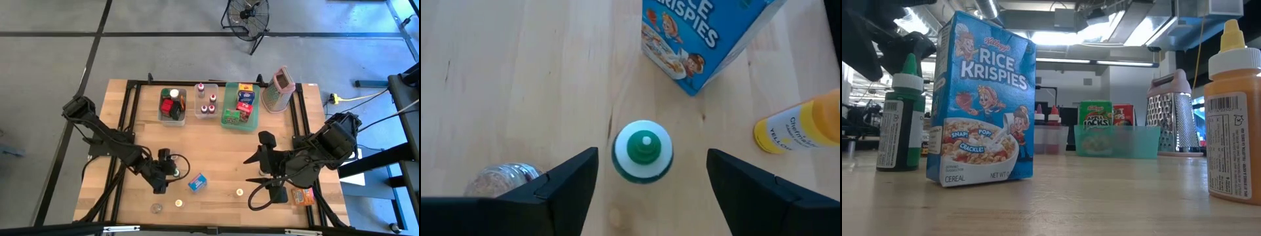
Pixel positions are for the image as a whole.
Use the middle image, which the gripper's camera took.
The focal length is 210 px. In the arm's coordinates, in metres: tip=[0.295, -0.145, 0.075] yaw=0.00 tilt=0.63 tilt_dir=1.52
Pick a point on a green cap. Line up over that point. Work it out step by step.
Green cap: at (642, 151)
Going straight down, the gripper lands at: (651, 157)
Gap right in the picture ≈ -0.006 m
Gap up in the picture ≈ 0.000 m
Picture right, in the arm's axes = (cos(yaw), sin(yaw)) = (cos(0.00), sin(0.00)) = (1.000, 0.000)
Picture up, in the arm's axes = (-sin(yaw), cos(yaw)) = (0.000, 1.000)
Move = gap right × picture right + gap up × picture up = -0.006 × (1.000, 0.000) + 0.000 × (0.000, 1.000) = (-0.006, 0.000) m
Target = tip + move = (0.295, -0.145) + (-0.006, 0.000) = (0.289, -0.145) m
Length of the move = √((-0.006)² + 0.000²) = 0.006 m
Lined up to begin with (within 0.02 m)? 0.006 < 0.02, so yes
